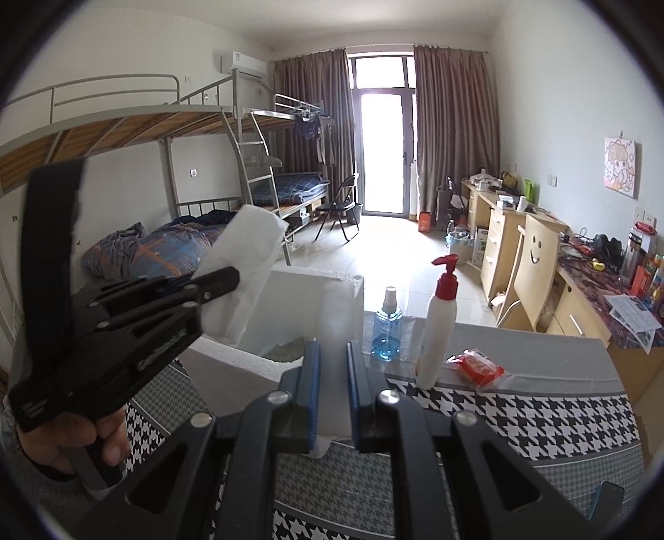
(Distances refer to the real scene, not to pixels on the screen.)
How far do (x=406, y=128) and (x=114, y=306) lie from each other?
3.924 metres

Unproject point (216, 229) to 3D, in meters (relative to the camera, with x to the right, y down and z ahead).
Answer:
(-0.825, -0.376, 1.652)

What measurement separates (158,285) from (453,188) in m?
3.257

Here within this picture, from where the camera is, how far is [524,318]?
112.1 cm

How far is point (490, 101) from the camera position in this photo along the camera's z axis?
231.1cm

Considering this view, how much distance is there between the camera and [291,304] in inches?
13.80

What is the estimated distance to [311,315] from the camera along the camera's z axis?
347mm

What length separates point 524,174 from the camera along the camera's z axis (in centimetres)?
193.2

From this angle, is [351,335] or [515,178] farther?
[515,178]

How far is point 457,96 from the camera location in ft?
8.122

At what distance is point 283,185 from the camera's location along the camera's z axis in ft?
10.730

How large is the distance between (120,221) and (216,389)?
2348 mm

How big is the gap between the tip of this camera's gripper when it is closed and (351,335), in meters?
0.014

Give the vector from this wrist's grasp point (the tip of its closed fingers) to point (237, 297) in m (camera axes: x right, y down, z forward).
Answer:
(-0.076, -0.025, 0.062)

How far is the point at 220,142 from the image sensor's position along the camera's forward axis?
2.628 meters

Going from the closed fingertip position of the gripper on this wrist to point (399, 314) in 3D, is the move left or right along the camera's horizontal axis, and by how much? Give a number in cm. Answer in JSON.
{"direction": "right", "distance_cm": 10.0}

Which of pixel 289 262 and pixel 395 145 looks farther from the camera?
pixel 395 145

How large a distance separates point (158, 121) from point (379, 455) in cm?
200.6

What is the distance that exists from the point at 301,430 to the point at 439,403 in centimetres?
32.1

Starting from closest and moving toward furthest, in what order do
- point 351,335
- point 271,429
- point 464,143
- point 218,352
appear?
point 271,429
point 351,335
point 218,352
point 464,143

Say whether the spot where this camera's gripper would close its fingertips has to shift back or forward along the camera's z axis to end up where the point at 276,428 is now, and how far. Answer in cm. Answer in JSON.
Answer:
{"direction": "back", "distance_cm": 6.2}

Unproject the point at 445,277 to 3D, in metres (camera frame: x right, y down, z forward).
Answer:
(0.134, -0.006, 0.282)

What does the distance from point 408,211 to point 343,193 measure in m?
1.101

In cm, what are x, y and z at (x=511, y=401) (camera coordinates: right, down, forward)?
(27.2, 18.1, 28.6)

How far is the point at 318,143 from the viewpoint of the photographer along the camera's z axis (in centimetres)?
305.0

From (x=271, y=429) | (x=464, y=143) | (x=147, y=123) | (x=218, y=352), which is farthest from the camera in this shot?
(x=464, y=143)

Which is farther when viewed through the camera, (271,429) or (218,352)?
(218,352)
